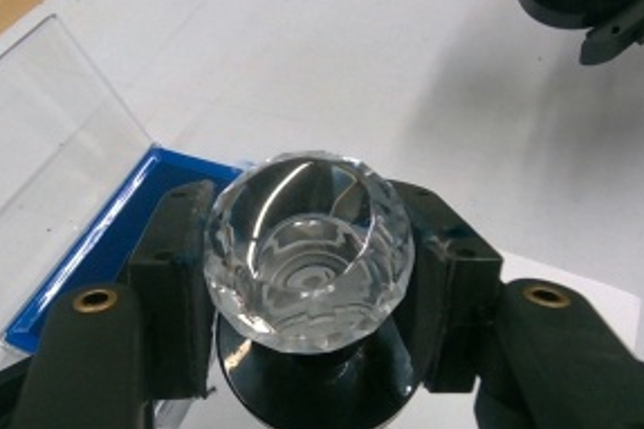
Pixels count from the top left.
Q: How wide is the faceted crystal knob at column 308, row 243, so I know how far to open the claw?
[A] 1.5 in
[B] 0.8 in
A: A
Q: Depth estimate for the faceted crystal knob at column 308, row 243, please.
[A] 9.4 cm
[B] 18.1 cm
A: A
